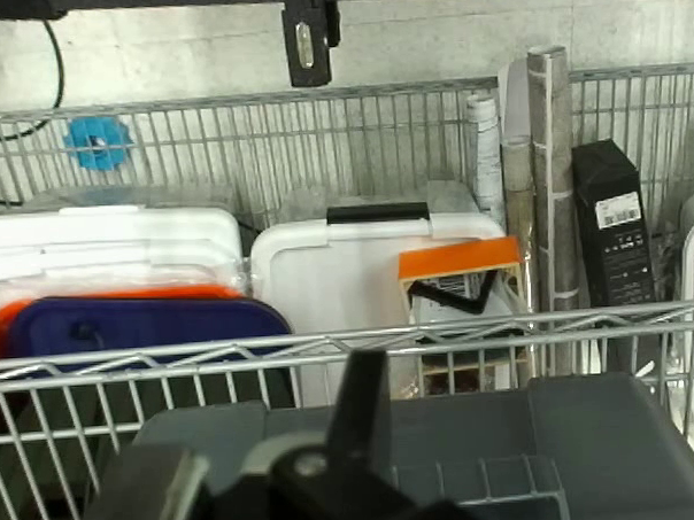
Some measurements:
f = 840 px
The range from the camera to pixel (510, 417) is 50.2 cm.
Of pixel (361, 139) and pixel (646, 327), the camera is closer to pixel (646, 327).
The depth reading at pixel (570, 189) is 104.3 cm.
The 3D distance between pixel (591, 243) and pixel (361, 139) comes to 33.6 cm.
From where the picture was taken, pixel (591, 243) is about 102.4 cm away.
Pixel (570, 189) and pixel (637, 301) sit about 16.8 cm from each other.
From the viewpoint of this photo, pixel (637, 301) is 104.3 cm away.
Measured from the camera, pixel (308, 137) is 114.0 cm away.
